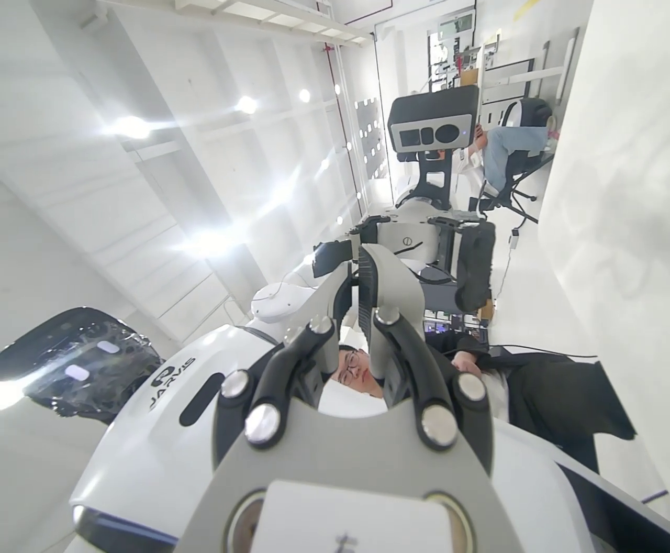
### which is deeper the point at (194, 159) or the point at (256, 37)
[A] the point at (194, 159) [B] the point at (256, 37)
B

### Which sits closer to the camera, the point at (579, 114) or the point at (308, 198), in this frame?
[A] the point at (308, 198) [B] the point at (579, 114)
B

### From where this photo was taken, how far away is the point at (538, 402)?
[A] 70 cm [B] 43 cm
A

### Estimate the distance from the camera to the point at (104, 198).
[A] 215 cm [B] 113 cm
A

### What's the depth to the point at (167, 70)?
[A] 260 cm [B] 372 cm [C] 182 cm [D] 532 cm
A

